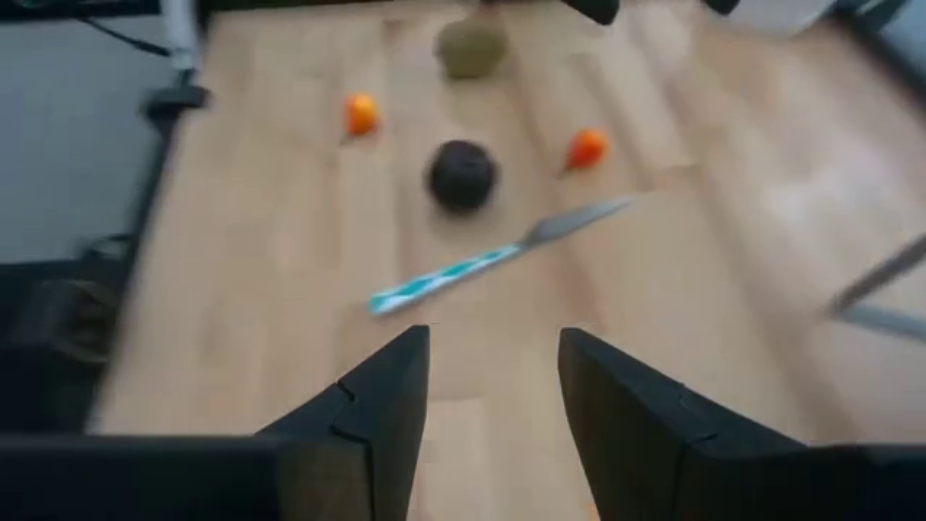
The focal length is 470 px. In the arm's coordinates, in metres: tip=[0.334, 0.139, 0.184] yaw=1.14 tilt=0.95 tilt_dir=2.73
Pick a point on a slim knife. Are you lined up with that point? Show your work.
Slim knife: at (565, 223)
Where the gripper would land if it went straight down: (488, 484)
Error right in the picture ~ 0.069 m
Error up in the picture ~ 0.192 m
Picture right, in the arm's axes = (cos(yaw), sin(yaw)) = (cos(1.14), sin(1.14)) = (0.418, 0.909)
Picture up, in the arm's axes = (-sin(yaw), cos(yaw)) = (-0.909, 0.418)
Move = error right * picture right + error up * picture up = 0.069 * (0.418, 0.909) + 0.192 * (-0.909, 0.418) = (-0.146, 0.143) m
New position = tip + move = (0.334, 0.139) + (-0.146, 0.143) = (0.188, 0.282) m
Distance to move = sqrt((-0.146)**2 + 0.143**2) = 0.204 m
Lined up (within 0.02 m)? 0.204 >= 0.02, so no
